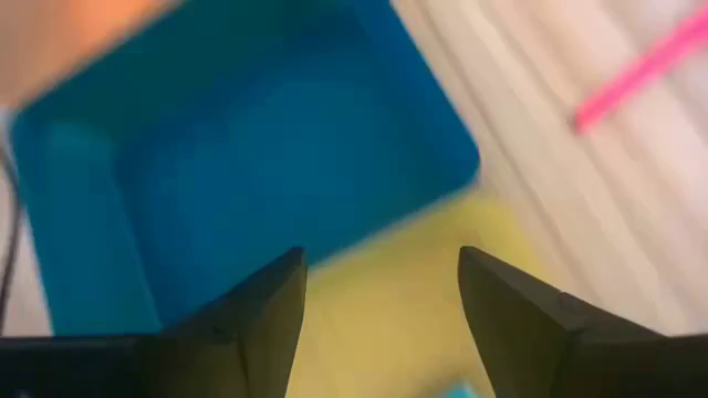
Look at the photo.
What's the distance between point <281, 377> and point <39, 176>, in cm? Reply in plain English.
The actual distance between point <281, 377> and point <39, 176> is close to 25.6 cm.

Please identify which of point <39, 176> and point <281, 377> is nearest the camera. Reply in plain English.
Between point <281, 377> and point <39, 176>, the nearer to the camera turns out to be point <281, 377>.

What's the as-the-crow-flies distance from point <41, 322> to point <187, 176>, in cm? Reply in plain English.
The distance separating point <41, 322> and point <187, 176> is roughly 17.8 cm.

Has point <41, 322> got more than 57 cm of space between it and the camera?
No.

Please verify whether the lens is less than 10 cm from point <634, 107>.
No.

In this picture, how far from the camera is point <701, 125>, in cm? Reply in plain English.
Seen from the camera, point <701, 125> lies at a depth of 19.7 cm.

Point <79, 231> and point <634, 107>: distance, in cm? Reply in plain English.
Point <79, 231> and point <634, 107> sit about 36.4 cm from each other.

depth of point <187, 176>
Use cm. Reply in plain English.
The depth of point <187, 176> is 27.5 cm.

